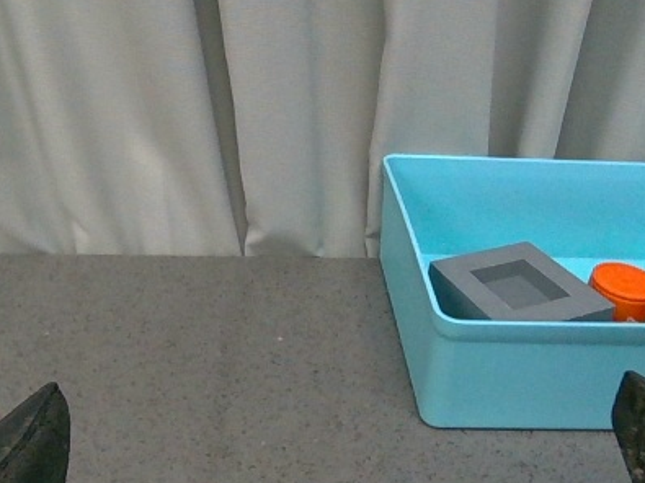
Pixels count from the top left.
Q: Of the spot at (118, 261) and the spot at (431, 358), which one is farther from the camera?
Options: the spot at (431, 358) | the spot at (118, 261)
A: the spot at (118, 261)
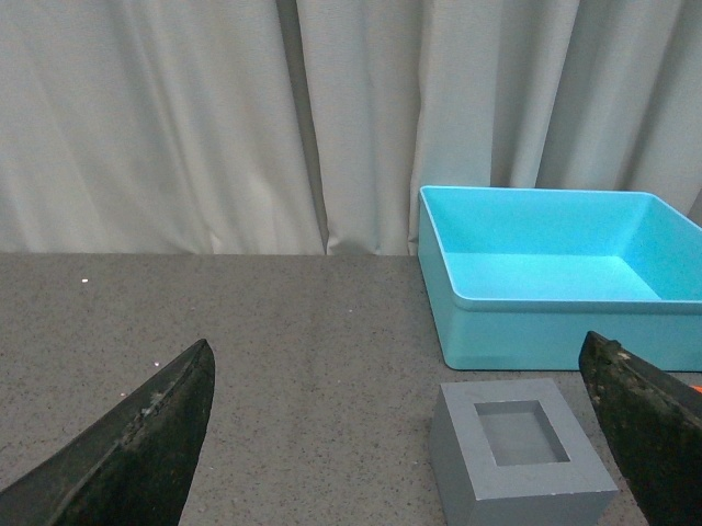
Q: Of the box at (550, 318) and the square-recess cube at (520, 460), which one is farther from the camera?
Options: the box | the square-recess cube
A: the box
